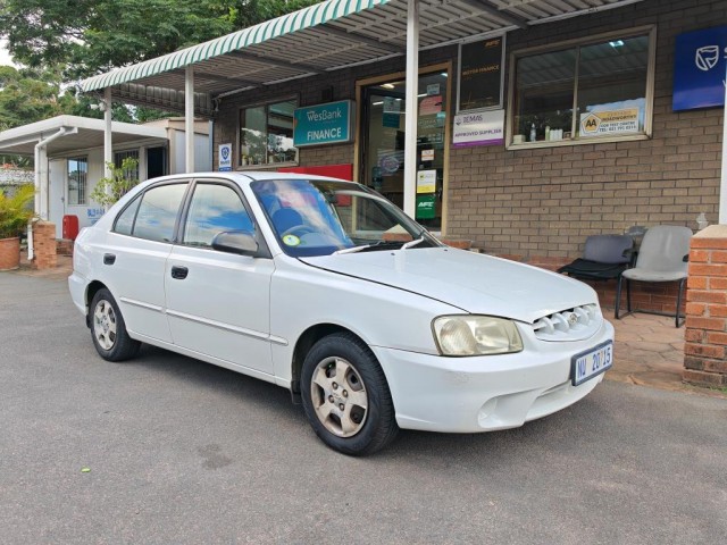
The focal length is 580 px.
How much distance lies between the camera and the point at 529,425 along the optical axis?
3543 millimetres

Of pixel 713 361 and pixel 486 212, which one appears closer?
pixel 713 361

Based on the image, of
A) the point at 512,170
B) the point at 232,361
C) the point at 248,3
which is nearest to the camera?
the point at 232,361

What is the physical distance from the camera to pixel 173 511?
8.38 feet

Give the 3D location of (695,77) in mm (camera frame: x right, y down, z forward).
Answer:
(3554, -2084, 6234)

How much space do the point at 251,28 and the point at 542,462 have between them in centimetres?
633

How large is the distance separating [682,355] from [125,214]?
4.89m

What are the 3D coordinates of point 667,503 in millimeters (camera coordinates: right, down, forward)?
(1381, 1051, 2648)

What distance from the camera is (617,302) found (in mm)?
6305

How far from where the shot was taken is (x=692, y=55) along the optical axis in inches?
245

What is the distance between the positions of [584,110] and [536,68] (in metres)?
0.90

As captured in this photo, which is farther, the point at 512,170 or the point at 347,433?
the point at 512,170

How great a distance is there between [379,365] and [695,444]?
1.90m

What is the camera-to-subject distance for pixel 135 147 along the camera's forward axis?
584 inches

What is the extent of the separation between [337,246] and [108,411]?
183cm

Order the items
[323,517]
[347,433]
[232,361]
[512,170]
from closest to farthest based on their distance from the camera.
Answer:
[323,517] < [347,433] < [232,361] < [512,170]

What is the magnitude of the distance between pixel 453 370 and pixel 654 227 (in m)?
4.81

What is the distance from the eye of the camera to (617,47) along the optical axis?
6.87 meters

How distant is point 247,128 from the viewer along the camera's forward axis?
1158 cm

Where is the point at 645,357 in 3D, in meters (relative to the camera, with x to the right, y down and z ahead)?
(2.41, 0.72, 4.97)

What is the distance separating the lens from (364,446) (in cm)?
301

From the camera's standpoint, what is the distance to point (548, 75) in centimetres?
746

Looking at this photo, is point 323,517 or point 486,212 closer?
point 323,517
